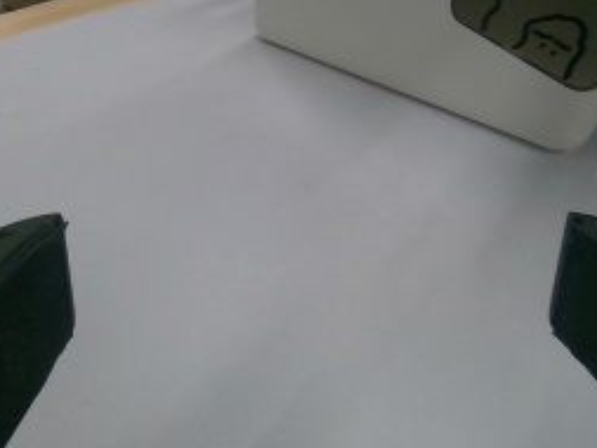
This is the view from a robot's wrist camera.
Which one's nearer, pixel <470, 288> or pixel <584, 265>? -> pixel <584, 265>
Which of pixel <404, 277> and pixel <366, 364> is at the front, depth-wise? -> pixel <366, 364>
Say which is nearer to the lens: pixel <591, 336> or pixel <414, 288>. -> pixel <591, 336>
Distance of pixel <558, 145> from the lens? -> 33.8 centimeters
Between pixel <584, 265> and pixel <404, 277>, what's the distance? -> 16.0 centimeters
